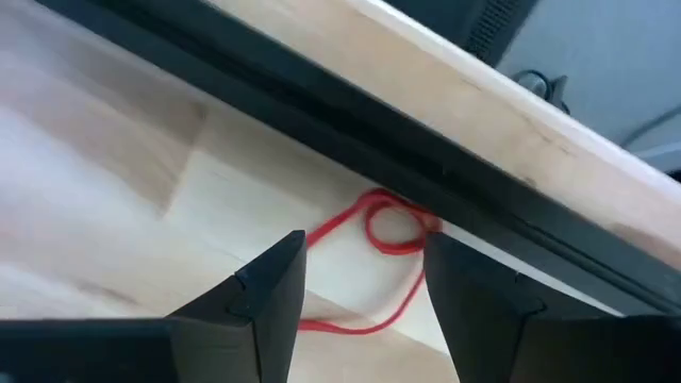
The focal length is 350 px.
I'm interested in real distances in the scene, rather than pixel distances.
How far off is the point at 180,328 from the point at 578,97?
967 millimetres

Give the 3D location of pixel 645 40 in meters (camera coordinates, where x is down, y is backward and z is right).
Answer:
(-0.335, -0.764, 0.684)

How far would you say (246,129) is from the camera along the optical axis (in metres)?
0.110

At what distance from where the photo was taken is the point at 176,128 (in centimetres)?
11.0

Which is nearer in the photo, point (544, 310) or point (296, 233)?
point (544, 310)

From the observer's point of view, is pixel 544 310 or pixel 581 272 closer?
pixel 544 310

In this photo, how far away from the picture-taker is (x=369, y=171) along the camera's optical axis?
0.326 feet

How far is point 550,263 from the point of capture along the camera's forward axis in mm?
107

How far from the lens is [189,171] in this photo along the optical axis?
4.53 inches

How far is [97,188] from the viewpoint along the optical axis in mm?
118

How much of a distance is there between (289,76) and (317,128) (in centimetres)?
1.5

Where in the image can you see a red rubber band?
[379, 255]

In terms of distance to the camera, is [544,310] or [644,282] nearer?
[544,310]

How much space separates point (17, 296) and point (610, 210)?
0.216m

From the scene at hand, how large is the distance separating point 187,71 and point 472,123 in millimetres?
83

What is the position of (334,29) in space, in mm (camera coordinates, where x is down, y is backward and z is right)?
(-46, -99, -1)

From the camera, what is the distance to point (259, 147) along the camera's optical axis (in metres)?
0.112

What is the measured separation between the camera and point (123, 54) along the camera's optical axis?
4.08 inches
